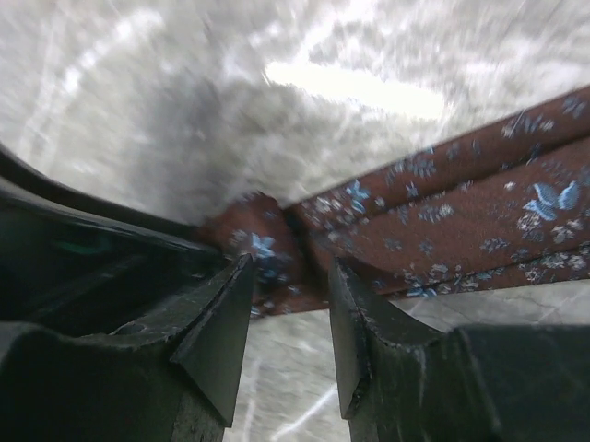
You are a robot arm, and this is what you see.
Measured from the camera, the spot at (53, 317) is 13 centimetres away.
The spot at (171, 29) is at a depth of 20 centimetres.
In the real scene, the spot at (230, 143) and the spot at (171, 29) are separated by 7 centimetres, point to point.
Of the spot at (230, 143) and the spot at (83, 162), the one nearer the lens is the spot at (230, 143).
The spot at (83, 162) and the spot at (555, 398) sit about 29 centimetres from each other.
